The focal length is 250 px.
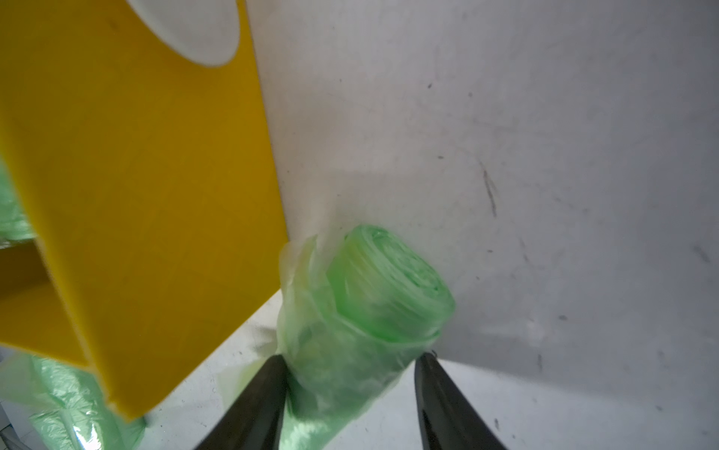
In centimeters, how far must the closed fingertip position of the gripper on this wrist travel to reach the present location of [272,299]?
5.1

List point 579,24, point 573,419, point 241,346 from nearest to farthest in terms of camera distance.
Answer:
point 579,24 < point 573,419 < point 241,346

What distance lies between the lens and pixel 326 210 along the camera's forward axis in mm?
101

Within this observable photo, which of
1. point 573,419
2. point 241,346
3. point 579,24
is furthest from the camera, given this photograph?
point 241,346

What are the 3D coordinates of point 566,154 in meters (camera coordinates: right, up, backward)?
(0.061, 0.019, -0.071)

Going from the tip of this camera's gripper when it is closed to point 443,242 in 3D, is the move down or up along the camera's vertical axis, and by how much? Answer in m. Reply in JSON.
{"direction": "up", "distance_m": 0.045}

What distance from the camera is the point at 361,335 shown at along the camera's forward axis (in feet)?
0.259

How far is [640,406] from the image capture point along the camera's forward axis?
8.1cm

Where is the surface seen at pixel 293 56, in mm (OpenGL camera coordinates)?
(-20, 55, -88)

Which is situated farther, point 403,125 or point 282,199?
point 282,199

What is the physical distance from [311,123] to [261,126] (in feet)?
0.066

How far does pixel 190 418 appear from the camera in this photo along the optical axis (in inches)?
7.08

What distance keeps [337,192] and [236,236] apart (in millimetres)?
39

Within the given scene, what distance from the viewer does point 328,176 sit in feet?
0.317

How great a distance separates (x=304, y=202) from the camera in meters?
0.104

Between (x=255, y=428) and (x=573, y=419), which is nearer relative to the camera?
(x=255, y=428)

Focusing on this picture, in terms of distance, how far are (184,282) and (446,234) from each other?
0.083m

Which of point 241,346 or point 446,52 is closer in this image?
point 446,52

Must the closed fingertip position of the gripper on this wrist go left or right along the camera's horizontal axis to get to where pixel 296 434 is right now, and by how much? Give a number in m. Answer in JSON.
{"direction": "left", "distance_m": 0.020}

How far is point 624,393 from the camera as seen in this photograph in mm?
81

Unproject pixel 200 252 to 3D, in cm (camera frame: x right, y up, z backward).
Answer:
(-4.4, -0.7, -7.4)

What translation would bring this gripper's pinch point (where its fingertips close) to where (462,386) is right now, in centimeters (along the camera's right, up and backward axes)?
(4.4, -0.9, -0.5)

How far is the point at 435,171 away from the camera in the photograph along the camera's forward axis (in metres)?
0.083

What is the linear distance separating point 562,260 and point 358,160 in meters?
0.072

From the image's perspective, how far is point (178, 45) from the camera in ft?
0.200

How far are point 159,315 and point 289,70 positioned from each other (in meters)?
0.082
